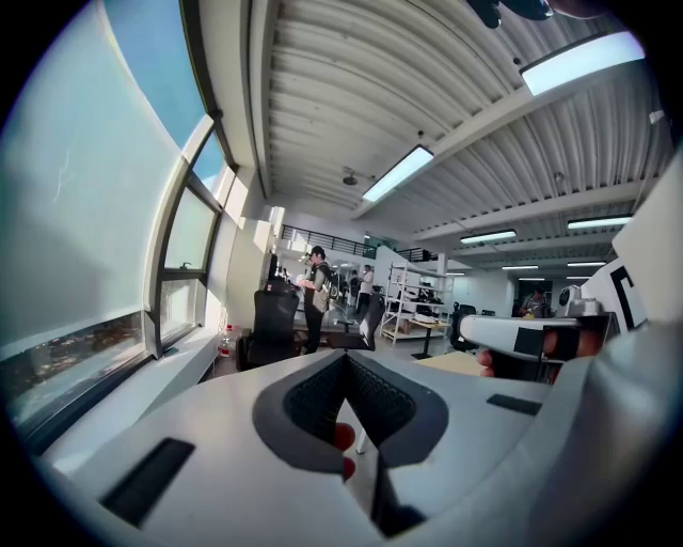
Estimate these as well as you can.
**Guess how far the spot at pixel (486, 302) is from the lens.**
398 centimeters.

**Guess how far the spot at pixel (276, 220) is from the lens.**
446 centimeters.

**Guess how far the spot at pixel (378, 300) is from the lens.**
201 centimeters.

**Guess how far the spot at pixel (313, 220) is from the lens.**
466 centimeters.

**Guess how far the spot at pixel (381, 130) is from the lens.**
137 centimeters.

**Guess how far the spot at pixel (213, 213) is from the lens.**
159 centimeters.

